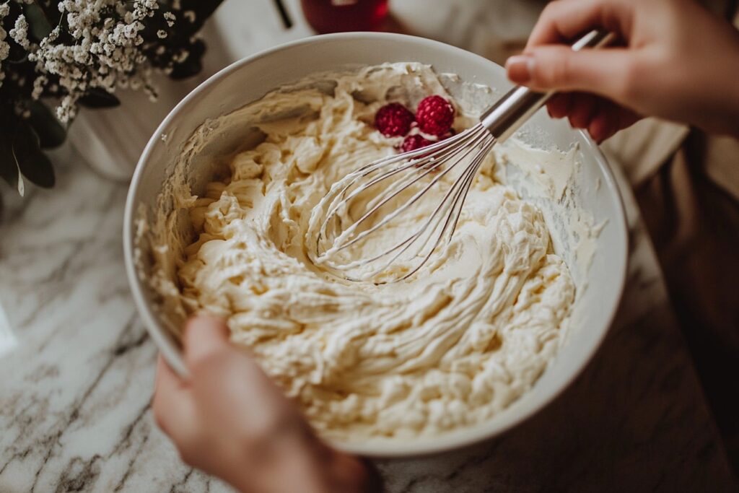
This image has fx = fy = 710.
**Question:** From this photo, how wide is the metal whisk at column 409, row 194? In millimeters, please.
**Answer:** roughly 61 millimetres

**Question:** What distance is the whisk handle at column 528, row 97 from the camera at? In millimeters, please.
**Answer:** Around 352 millimetres.

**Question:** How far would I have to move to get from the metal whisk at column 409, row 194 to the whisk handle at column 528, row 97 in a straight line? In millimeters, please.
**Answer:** It's about 105 millimetres.

